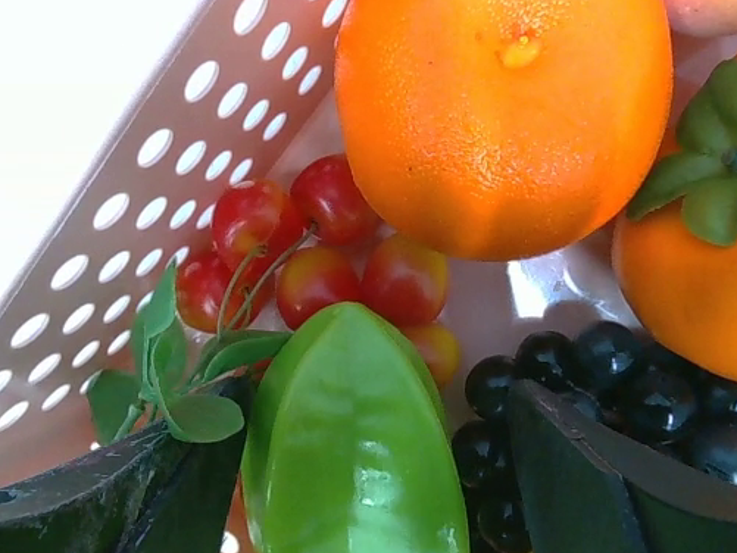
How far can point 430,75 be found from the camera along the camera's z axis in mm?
113

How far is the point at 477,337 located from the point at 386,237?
0.04 metres

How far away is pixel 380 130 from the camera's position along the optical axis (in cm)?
12.0

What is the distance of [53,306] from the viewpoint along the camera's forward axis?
0.387ft

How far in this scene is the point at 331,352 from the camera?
0.383ft

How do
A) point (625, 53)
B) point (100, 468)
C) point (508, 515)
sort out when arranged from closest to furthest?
point (100, 468) → point (625, 53) → point (508, 515)

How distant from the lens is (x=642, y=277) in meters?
0.13

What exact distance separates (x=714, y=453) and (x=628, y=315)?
5.1 centimetres

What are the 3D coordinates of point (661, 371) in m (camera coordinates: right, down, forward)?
(0.074, 0.024, 0.140)

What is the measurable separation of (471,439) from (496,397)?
0.50 inches

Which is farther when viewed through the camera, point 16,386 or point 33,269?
point 16,386

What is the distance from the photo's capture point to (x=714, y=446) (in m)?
0.13

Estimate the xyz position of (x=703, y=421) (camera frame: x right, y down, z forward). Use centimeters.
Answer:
(8.3, 3.6, 13.6)

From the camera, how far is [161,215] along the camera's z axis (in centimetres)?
13.1

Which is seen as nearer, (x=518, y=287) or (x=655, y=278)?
(x=655, y=278)

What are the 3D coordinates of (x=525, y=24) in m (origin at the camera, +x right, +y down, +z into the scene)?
(0.030, -0.047, 0.109)

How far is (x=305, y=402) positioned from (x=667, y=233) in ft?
0.28

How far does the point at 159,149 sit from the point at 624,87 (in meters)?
0.09

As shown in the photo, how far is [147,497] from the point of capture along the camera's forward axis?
0.284ft

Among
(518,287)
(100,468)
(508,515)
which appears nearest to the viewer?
(100,468)

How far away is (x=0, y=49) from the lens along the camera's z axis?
0.18 meters

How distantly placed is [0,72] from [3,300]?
11.1cm

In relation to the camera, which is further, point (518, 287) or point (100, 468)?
point (518, 287)
